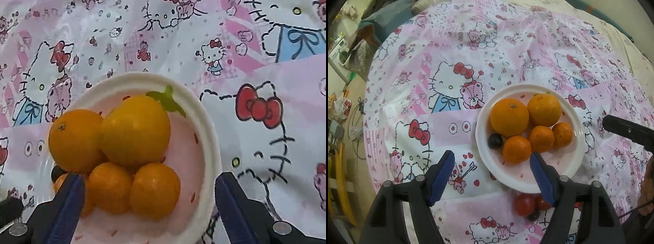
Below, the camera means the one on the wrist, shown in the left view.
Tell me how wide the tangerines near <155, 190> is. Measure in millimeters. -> My estimate is 36 mm.
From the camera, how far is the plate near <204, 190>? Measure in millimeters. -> 179 mm.
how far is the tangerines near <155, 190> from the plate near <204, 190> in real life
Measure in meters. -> Approximately 0.035 m.
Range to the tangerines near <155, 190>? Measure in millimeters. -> It's 182 mm away.
